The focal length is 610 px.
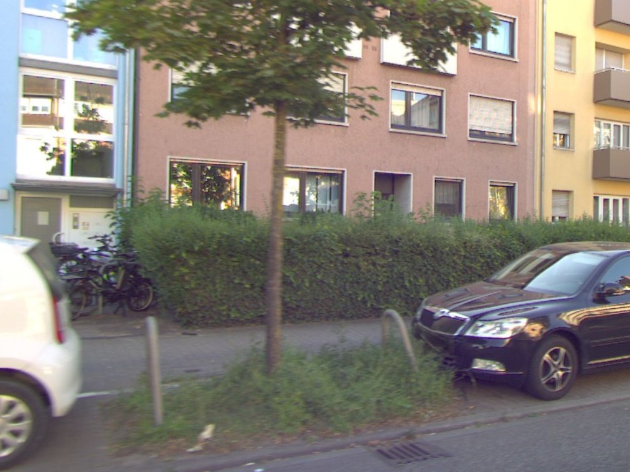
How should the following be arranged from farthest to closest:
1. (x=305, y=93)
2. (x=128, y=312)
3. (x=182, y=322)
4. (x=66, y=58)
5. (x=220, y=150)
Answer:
(x=220, y=150) → (x=66, y=58) → (x=128, y=312) → (x=182, y=322) → (x=305, y=93)

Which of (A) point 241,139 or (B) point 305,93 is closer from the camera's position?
(B) point 305,93

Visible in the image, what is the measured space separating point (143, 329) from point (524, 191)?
1562 cm

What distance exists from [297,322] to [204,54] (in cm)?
488

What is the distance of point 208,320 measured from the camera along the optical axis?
9.18 metres

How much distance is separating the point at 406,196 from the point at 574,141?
24.5ft

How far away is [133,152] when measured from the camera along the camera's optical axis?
15.7 m

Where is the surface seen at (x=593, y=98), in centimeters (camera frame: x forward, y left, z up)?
(2186, -1044, 495)

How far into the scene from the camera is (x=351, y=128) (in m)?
18.1

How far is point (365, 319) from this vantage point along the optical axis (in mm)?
9679

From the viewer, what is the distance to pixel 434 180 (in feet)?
65.2

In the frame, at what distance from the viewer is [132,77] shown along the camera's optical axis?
615 inches

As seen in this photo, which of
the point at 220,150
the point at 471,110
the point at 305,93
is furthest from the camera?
the point at 471,110

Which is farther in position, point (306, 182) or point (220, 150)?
point (306, 182)

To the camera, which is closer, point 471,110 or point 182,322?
point 182,322

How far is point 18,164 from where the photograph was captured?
15.0 metres

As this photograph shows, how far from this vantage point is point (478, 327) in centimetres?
590

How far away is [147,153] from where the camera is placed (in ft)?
52.1

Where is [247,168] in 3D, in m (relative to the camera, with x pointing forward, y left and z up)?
(16.89, 1.79, 1.78)

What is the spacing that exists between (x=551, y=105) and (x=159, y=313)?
1665 cm

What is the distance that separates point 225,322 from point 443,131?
40.6ft

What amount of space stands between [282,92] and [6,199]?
1146 centimetres

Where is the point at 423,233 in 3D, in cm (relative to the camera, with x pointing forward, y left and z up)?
(1030, -185, 4)
